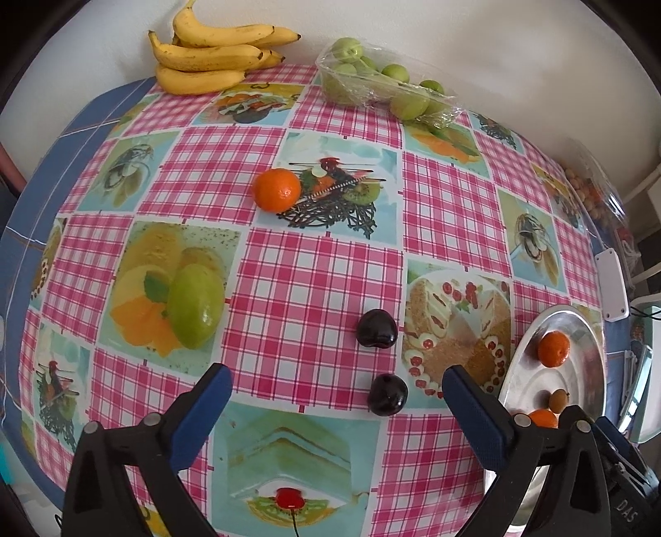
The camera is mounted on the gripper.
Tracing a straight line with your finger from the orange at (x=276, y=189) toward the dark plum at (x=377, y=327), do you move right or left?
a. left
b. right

b. right

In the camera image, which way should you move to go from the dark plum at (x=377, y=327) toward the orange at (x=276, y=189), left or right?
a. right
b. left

b. left

